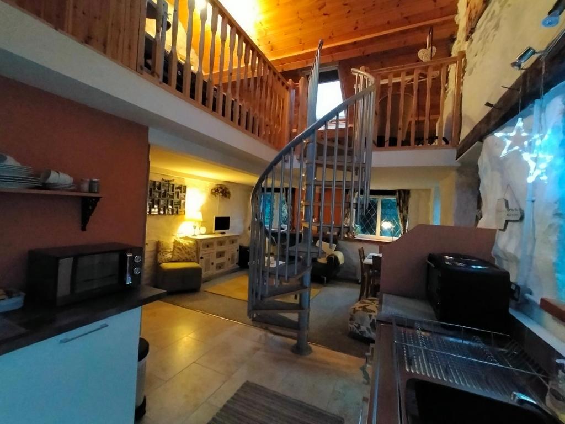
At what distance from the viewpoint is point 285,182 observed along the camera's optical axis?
4.98 metres

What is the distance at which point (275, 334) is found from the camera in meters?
2.85

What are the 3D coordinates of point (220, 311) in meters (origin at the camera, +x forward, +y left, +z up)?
(3.42, 0.89, -1.42)

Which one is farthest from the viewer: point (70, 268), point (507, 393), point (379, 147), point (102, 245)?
point (379, 147)

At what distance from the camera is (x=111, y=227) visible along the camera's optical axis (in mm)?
1832

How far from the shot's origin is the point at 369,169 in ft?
7.29

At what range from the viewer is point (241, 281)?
4910mm

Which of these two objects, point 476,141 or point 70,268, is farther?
point 476,141

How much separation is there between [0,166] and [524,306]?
267cm

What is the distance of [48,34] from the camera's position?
45.4 inches

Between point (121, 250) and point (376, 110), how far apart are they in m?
3.14

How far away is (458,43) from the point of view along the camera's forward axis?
331 centimetres

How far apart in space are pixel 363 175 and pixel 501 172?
1038 millimetres

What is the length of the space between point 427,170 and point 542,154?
203 centimetres

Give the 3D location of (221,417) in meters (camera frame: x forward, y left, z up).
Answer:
(1.66, 0.42, -1.42)

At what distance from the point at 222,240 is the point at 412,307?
13.8ft

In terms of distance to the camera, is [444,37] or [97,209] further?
[444,37]

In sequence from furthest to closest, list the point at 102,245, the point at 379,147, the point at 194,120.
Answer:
the point at 379,147, the point at 194,120, the point at 102,245

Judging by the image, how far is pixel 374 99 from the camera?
8.33 ft

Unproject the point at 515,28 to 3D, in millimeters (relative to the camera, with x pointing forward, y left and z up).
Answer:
(1453, -1413, 1109)

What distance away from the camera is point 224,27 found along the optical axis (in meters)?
2.15

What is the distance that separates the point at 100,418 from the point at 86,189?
1317mm
